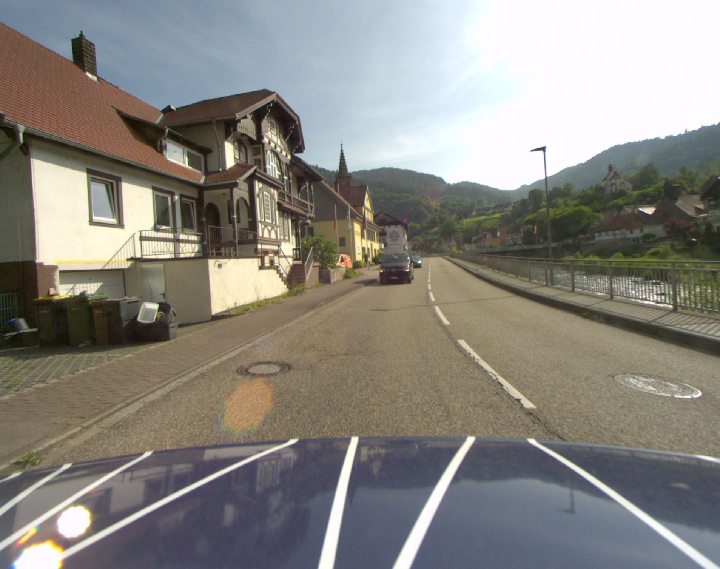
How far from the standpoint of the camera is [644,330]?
7.69 meters

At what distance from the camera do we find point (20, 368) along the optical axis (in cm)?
600

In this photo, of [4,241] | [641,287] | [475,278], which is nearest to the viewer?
[4,241]

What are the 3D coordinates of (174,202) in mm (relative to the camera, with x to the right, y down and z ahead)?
(-6826, -3023, 12384)

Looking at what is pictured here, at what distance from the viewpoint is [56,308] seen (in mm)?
6885

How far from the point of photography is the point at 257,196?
15.0 meters

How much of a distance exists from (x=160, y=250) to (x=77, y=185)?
324cm

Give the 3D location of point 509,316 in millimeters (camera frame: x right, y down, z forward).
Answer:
(4573, 946, 10673)

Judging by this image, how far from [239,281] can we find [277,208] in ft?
21.2

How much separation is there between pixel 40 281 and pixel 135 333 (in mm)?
3480

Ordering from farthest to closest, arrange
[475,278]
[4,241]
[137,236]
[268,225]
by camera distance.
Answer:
[475,278] > [268,225] > [137,236] > [4,241]

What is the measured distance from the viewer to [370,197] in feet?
185

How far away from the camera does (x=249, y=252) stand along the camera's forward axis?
1500 centimetres

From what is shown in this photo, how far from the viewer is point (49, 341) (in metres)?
6.87

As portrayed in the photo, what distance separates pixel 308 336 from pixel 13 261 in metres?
7.22

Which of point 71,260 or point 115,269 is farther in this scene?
point 115,269

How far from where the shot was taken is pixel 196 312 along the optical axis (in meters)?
10.3

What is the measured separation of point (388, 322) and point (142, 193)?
892cm

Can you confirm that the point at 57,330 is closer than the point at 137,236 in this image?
Yes

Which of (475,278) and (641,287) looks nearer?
(641,287)

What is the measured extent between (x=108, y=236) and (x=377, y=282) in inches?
653

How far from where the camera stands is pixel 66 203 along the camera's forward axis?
8.56 metres

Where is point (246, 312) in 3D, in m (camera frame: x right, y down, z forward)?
(-3.61, 0.86, 10.85)
